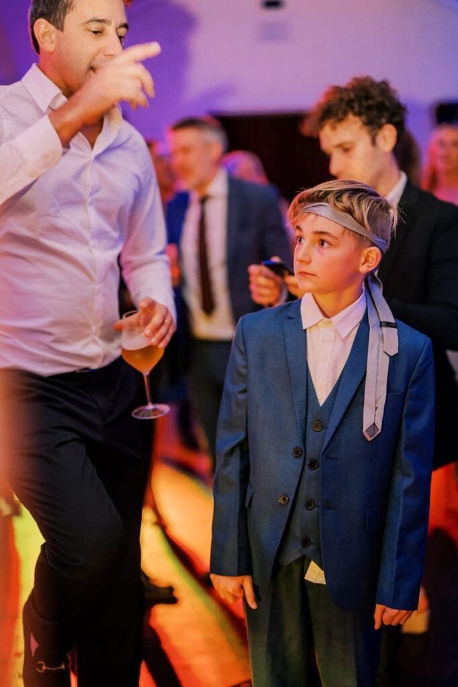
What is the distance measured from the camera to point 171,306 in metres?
2.47

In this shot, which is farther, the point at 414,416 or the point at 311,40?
the point at 311,40

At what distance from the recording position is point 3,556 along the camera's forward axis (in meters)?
3.35

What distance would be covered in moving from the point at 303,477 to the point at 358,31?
6.11 meters

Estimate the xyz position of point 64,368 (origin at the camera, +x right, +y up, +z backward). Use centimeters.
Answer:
(-45, -7, -220)

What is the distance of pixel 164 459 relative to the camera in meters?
5.05

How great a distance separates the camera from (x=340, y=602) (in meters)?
1.91

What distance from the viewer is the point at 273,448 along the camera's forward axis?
6.34 ft

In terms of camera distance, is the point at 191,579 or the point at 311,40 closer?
the point at 191,579

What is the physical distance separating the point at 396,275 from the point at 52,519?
1.25m

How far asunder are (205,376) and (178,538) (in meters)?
0.81

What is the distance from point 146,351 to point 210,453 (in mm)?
1808

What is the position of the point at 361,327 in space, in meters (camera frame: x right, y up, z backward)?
(0.32, 0.04, -1.96)

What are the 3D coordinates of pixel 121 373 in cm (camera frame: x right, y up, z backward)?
(-32, -9, -240)

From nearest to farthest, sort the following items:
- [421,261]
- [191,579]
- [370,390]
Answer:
[370,390]
[421,261]
[191,579]

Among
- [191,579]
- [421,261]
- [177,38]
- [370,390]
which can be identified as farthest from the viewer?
[177,38]

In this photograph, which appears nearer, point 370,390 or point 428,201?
point 370,390

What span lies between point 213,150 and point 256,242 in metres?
0.63

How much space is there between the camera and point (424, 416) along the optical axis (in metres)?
1.93

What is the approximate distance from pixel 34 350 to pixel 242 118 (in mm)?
5909

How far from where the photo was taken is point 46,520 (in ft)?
6.64

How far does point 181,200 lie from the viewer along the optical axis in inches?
172

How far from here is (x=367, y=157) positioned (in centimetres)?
247
